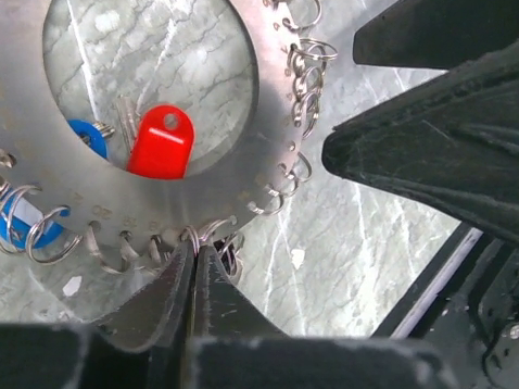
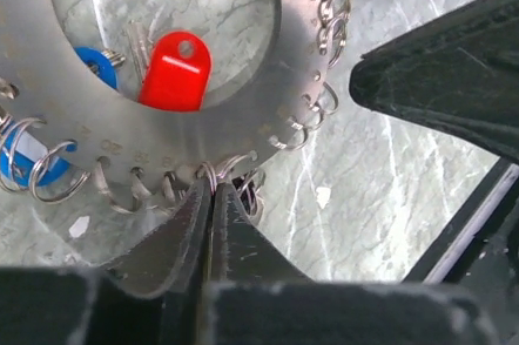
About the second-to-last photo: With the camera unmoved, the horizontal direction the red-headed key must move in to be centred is right.
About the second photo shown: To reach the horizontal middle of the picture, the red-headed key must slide right.
